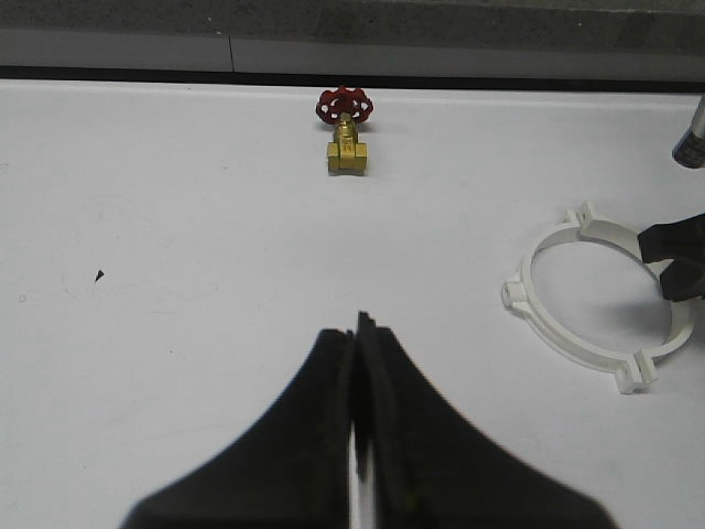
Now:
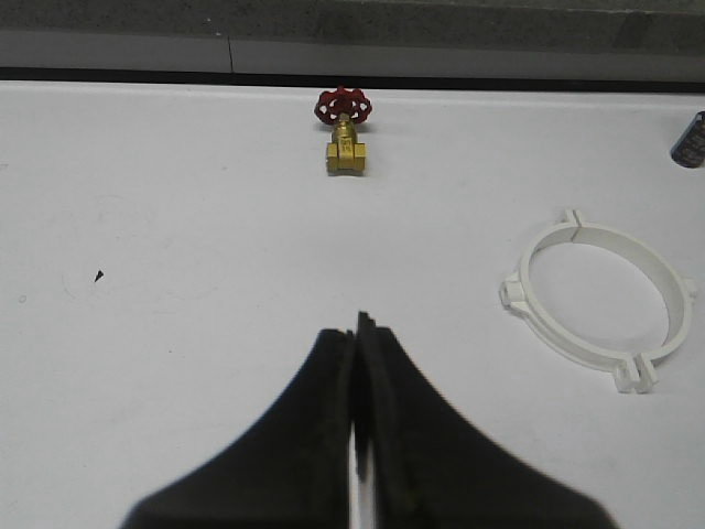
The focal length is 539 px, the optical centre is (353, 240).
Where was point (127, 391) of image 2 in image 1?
[127, 391]
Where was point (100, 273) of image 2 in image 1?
[101, 273]
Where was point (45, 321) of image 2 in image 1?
[45, 321]
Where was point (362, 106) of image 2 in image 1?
[364, 105]
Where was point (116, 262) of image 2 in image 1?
[116, 262]
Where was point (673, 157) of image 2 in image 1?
[675, 157]
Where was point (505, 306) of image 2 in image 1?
[506, 307]
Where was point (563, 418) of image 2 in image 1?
[565, 419]
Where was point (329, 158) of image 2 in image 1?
[330, 157]
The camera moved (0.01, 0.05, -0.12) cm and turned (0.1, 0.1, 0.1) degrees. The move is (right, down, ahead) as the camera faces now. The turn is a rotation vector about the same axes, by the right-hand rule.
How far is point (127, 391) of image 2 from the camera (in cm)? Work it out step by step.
Match in image 1: (127, 391)
Lens distortion: small
Corrected for the turn = (127, 391) rotated by (-0.1, -0.1, -0.1) degrees = (126, 393)
Shift in y = 393 − 391 = 2 px, too small to triangulate
Depth ≈ 35.0 cm
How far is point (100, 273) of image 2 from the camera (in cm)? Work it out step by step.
Match in image 1: (101, 273)
Lens distortion: small
Corrected for the turn = (101, 273) rotated by (-0.1, -0.1, -0.1) degrees = (100, 274)
Shift in y = 274 − 273 = 1 px, too small to triangulate
Depth ≈ 40.2 cm
